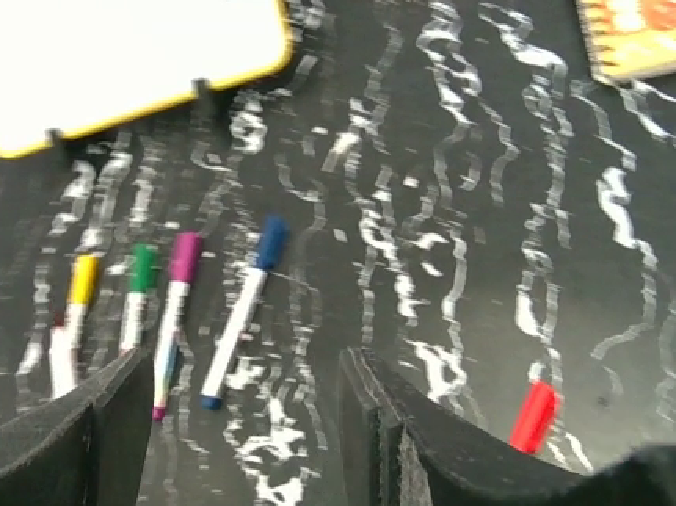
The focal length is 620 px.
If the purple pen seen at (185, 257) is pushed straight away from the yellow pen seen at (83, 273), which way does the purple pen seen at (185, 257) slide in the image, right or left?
Right.
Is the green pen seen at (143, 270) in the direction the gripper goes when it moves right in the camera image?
No.
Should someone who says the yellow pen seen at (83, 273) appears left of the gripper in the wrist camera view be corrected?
No.
